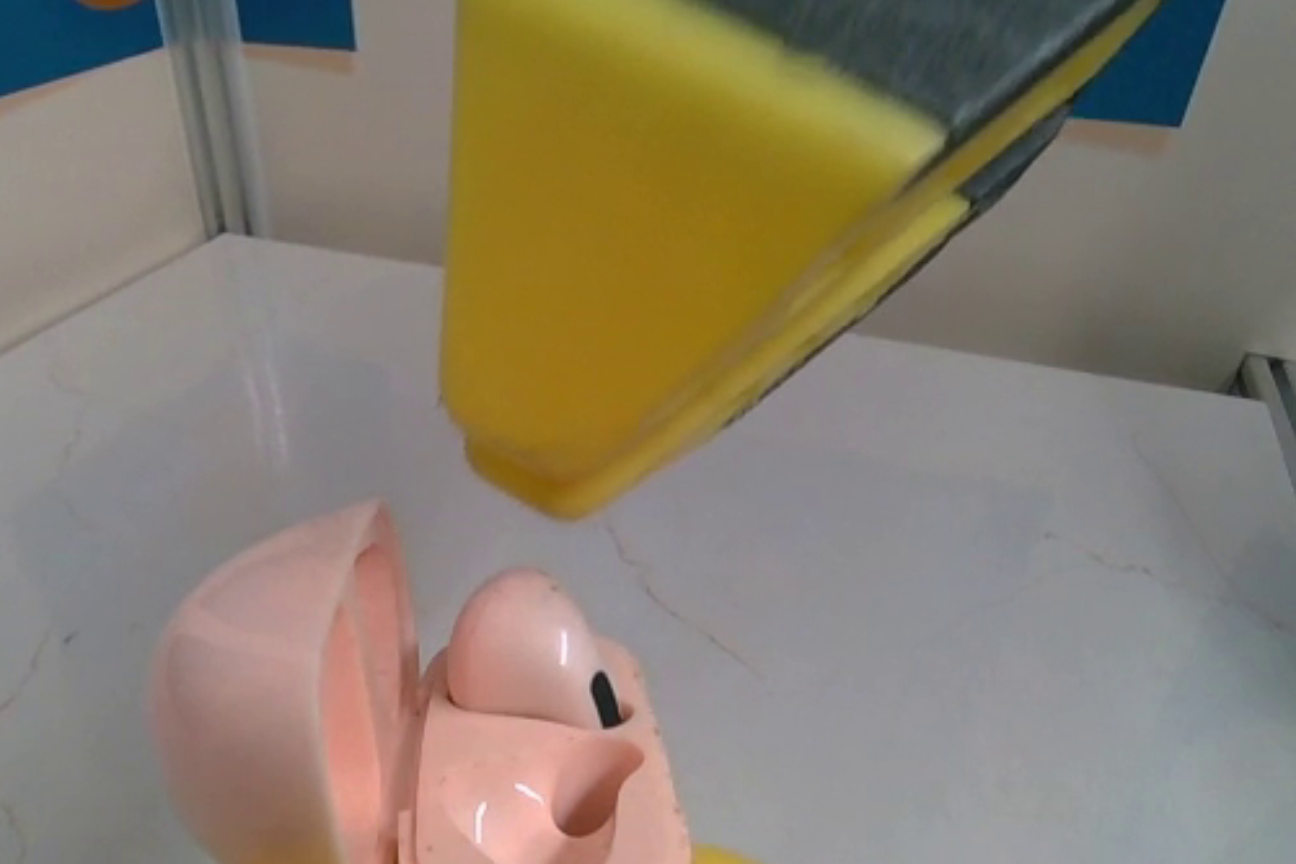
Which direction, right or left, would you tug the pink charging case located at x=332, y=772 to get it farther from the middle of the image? left
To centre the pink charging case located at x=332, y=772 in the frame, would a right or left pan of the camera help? left
